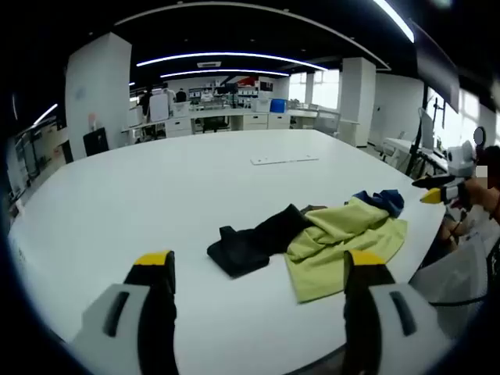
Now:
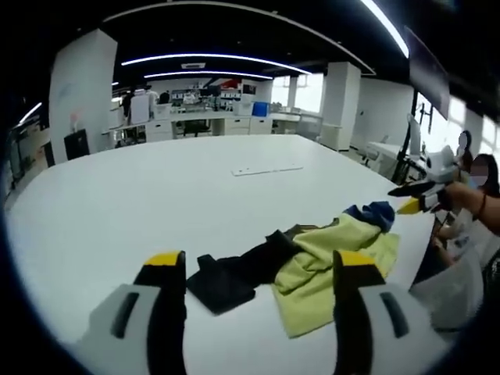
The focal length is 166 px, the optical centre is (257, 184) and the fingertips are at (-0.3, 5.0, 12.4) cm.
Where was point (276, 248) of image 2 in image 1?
[289, 221]
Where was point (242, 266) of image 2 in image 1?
[258, 236]
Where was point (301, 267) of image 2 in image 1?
[311, 239]
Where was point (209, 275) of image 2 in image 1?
[229, 244]
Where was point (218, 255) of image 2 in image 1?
[237, 229]
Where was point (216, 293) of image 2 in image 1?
[233, 260]
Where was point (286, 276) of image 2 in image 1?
[297, 247]
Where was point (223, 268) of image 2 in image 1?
[241, 238]
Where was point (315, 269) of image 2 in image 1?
[324, 242]
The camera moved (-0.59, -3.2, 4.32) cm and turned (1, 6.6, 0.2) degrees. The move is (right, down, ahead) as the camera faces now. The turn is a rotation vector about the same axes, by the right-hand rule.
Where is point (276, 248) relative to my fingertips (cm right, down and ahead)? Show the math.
In image 1: (289, 221)
Lens distortion: too large to triangulate
Estimated depth ≈ 24.0 cm
Right of the camera ≈ 3.0 cm
Down from the camera ≈ 9.9 cm
Offset = (right, down, depth) - fingertips = (3.0, 9.9, 24.0) - (-0.3, 5.0, 12.4) = (3.3, 4.9, 11.6) cm
Between the fingers? no
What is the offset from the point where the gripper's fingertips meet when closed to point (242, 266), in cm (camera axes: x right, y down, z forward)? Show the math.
In image 1: (258, 236)
Lens distortion: too large to triangulate
Estimated depth ≈ 23.4 cm
Right of the camera ≈ -2.3 cm
Down from the camera ≈ 12.8 cm
Offset = (right, down, depth) - fingertips = (-2.3, 12.8, 23.4) - (-0.3, 5.0, 12.4) = (-2.0, 7.8, 11.0) cm
Between the fingers? no
